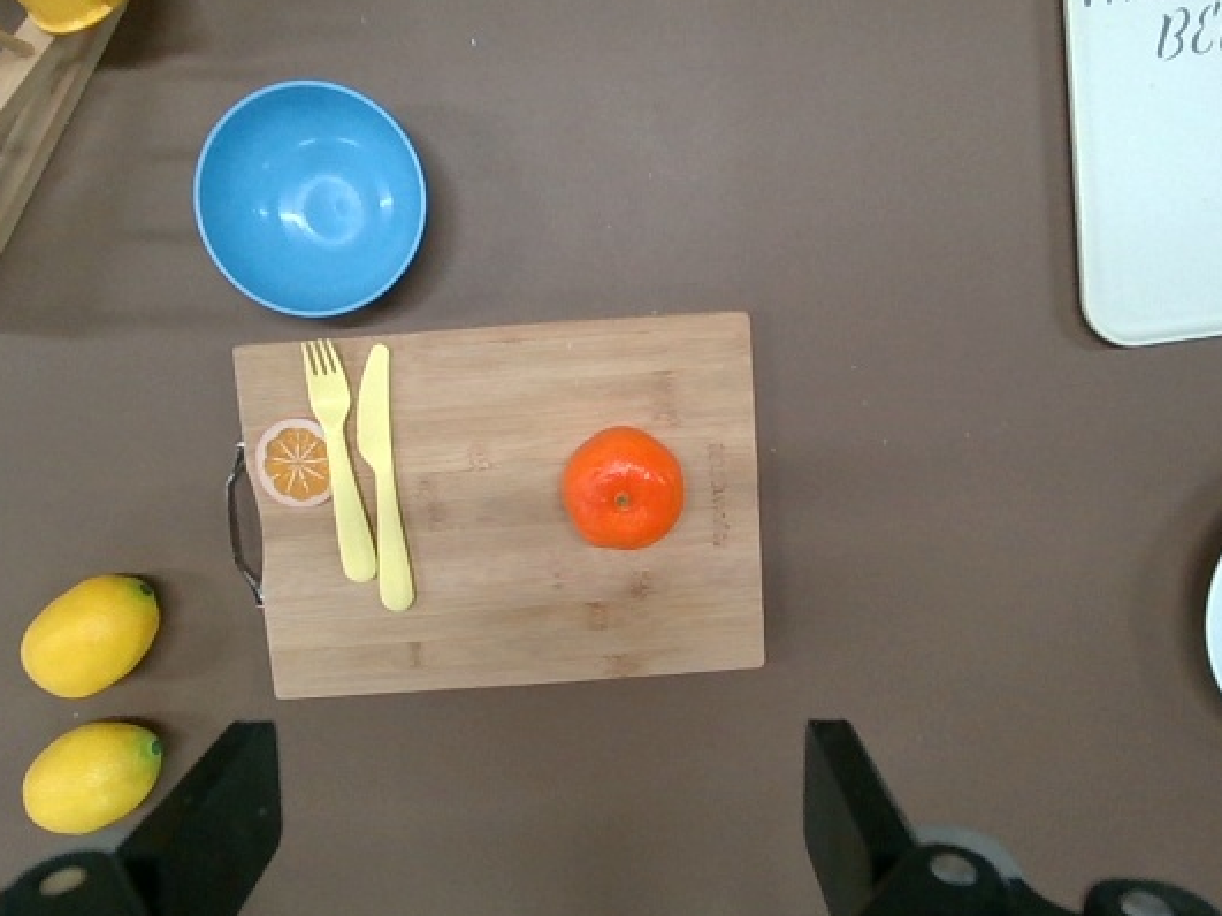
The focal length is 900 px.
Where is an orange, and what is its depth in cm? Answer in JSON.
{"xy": [622, 475], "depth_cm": 51.8}
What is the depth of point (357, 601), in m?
0.586
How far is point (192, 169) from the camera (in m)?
0.561
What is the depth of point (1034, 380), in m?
0.585
